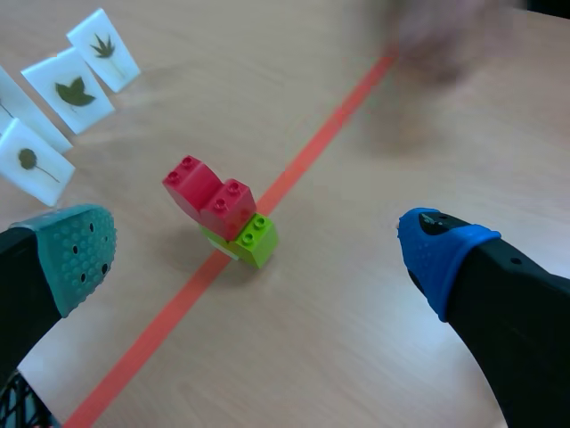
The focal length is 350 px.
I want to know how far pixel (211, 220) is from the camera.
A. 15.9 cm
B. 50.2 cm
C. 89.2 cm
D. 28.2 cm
D.
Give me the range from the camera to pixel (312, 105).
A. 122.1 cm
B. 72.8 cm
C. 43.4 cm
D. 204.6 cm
C.
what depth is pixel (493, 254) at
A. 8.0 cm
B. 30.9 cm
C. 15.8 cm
A.
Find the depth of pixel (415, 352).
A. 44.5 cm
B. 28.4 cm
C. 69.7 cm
B.
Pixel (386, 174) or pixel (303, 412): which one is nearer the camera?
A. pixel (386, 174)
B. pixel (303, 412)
B.
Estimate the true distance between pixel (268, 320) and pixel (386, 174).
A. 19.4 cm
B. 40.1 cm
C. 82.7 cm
A.
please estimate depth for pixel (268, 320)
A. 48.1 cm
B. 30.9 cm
B.
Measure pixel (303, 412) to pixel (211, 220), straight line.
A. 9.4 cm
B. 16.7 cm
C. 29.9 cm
B.
